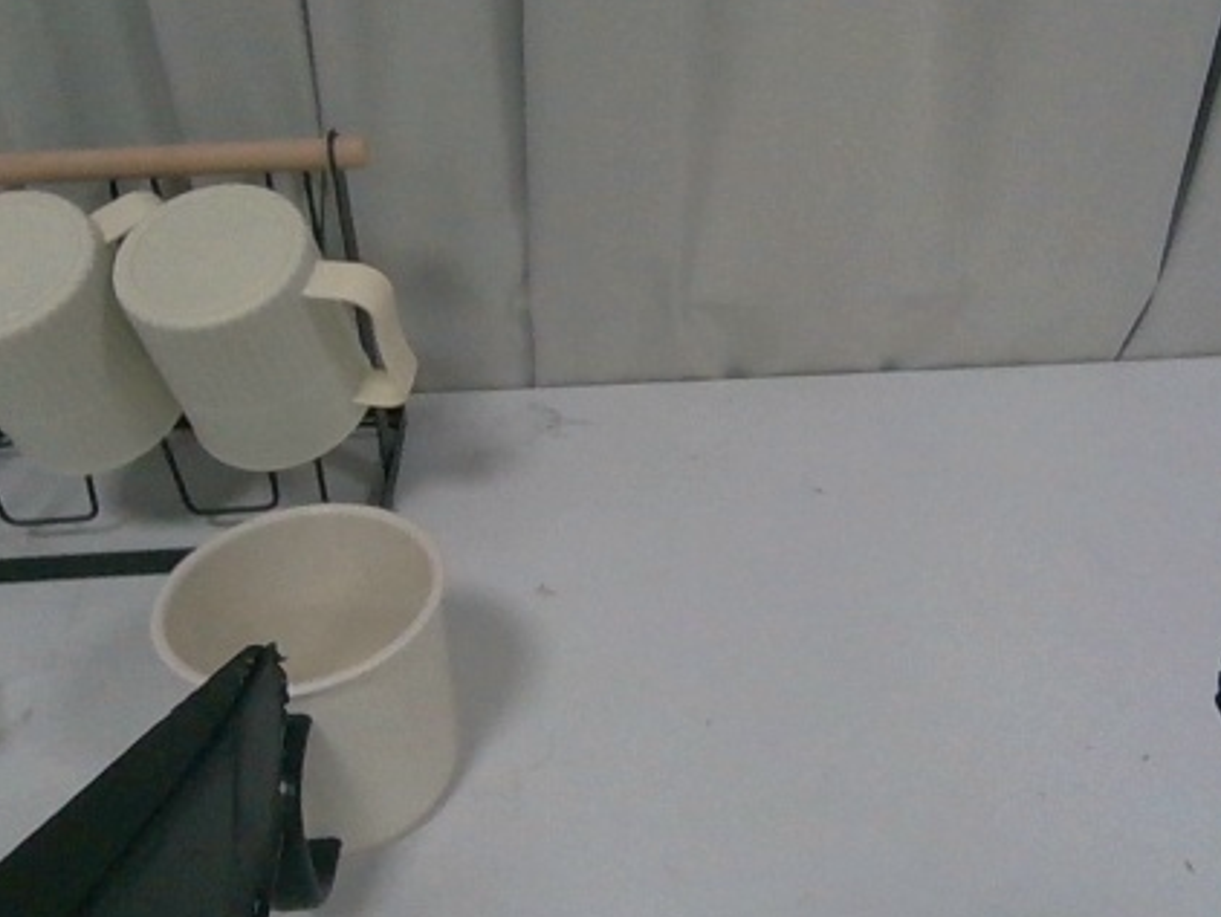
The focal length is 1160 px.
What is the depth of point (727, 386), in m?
0.66
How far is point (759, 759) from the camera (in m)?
0.42
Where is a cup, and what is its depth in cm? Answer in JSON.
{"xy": [334, 582], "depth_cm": 43.2}
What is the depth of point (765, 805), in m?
0.41
